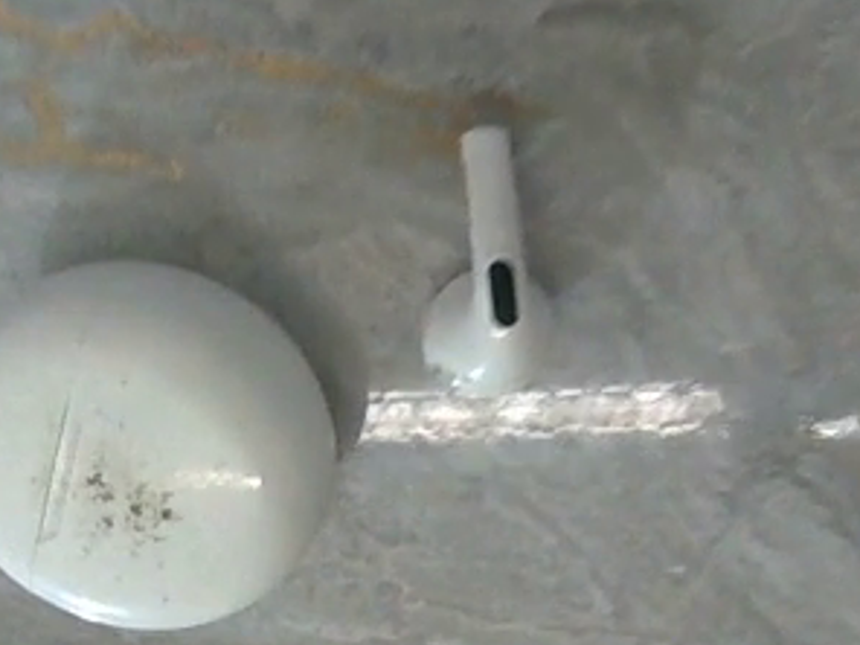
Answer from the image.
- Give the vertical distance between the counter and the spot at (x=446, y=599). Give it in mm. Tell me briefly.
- It's 0 millimeters up.
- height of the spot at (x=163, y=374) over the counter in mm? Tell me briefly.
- Its height is 16 millimeters.
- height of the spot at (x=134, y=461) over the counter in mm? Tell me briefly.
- It's 19 millimeters up.
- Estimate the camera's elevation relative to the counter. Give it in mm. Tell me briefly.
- It's 136 millimeters up.
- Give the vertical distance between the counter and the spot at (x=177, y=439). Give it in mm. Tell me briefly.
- It's 18 millimeters up.
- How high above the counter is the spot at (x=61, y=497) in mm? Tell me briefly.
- Its height is 20 millimeters.
